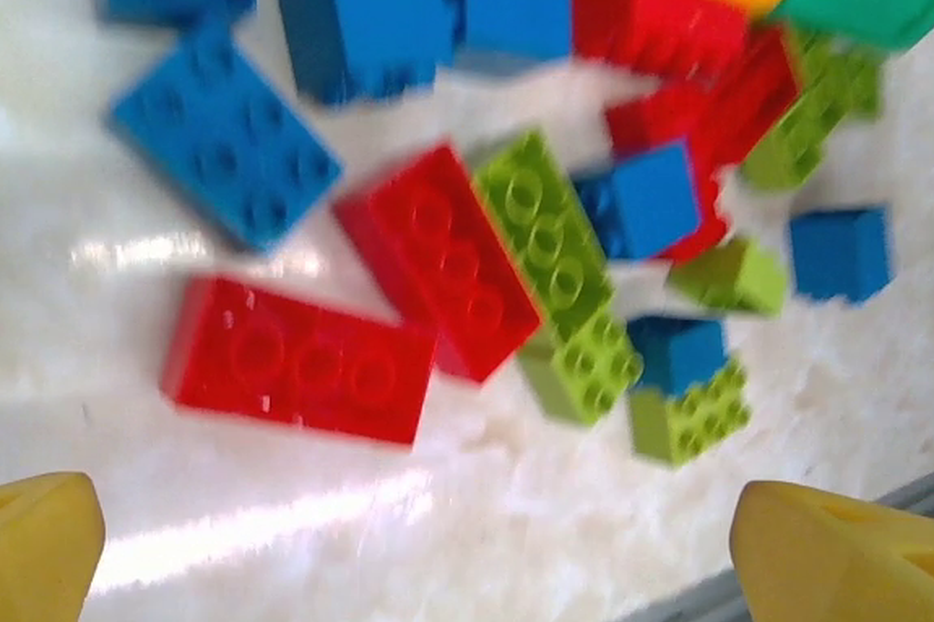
What's the spacing between the jaw tips and the red plastic brick at 419,229 in mm?
93
